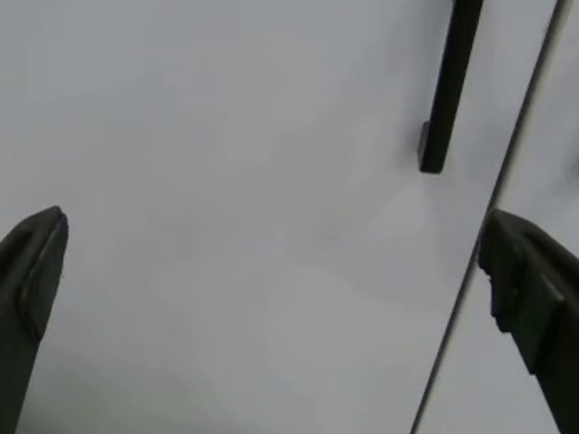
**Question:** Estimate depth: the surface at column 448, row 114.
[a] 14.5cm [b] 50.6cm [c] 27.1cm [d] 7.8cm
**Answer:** c

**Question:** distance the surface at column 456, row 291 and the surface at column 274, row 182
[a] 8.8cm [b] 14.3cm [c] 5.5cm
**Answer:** b

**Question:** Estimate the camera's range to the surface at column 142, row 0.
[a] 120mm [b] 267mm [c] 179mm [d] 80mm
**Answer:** b

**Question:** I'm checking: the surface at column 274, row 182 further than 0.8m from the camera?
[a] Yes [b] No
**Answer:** b

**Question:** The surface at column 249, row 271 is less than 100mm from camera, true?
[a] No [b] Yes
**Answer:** a

